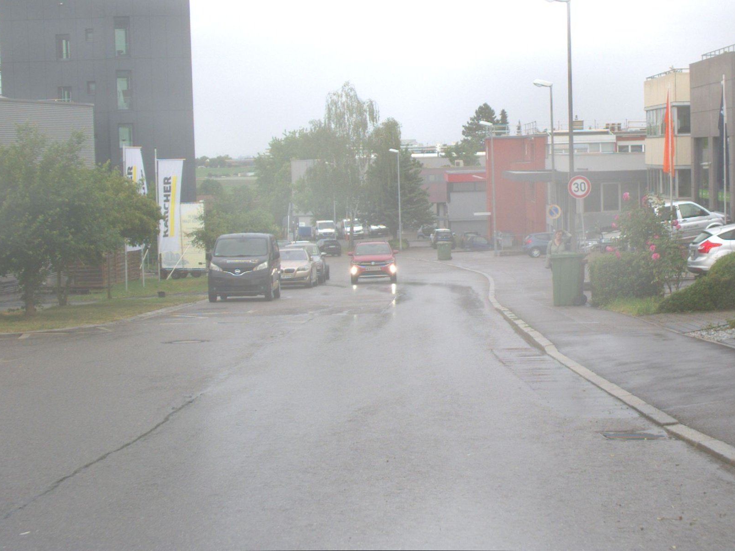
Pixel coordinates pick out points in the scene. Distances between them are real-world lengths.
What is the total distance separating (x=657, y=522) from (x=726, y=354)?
9.47 meters

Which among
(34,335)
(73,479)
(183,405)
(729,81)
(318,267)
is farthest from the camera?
(729,81)

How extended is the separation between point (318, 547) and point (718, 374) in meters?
8.41

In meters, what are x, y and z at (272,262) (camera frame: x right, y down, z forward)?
(-2.52, -0.34, 41.52)

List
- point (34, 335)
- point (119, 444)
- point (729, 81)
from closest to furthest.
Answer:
point (119, 444), point (34, 335), point (729, 81)

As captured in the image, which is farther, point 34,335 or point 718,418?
point 34,335

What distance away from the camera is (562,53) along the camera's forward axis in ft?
135

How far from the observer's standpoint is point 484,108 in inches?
1640

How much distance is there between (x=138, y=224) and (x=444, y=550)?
3010cm

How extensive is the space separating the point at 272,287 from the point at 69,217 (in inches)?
450

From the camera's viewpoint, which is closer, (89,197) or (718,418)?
(718,418)

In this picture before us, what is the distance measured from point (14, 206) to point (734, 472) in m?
22.6

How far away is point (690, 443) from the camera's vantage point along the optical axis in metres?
11.6

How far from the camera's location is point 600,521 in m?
8.39

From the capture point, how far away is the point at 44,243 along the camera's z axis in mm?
30602

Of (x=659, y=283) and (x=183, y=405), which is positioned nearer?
(x=183, y=405)

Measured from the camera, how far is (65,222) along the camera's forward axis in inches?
1210

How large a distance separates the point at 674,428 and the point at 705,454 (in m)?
1.27

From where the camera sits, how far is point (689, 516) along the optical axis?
854 centimetres

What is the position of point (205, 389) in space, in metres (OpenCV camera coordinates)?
(-1.66, 1.16, 16.10)

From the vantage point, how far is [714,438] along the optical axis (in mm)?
11381

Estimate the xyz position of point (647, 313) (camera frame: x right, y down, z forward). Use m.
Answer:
(4.64, 0.63, 26.11)

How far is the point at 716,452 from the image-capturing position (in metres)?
10.9
